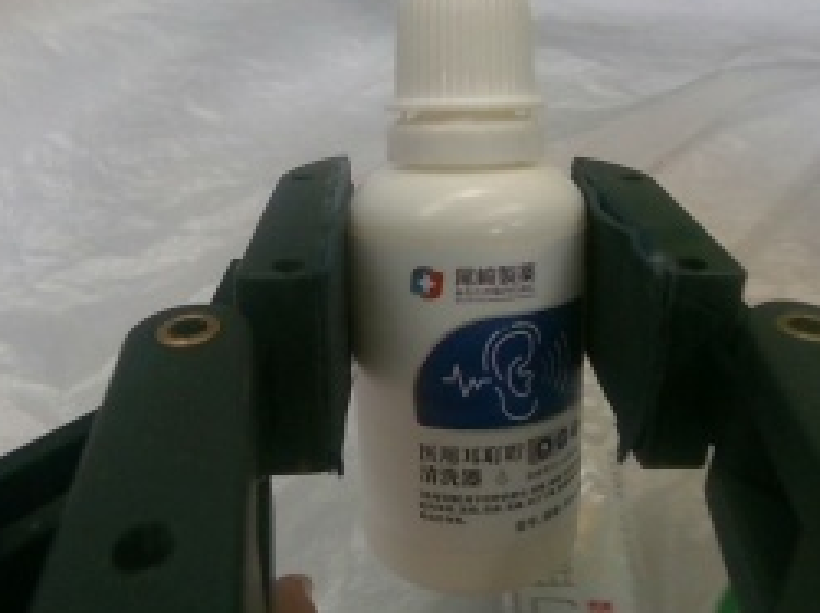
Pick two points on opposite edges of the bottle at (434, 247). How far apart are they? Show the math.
Physical span ≈ 3.0 cm
Edge pixels: (352, 247), (582, 247)
Span in the image = 582 - 352 = 230 px
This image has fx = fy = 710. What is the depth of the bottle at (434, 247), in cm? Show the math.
Distance = focal length · physical span / span in the image = 710 · 3.0 / 230 = 9.3 cm
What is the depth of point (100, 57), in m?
0.233
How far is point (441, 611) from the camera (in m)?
0.125
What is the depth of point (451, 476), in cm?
9.3
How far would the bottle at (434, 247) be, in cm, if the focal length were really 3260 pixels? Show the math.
Distance = focal length · physical span / span in the image = 3260 · 3.0 / 230 = 42.5 cm
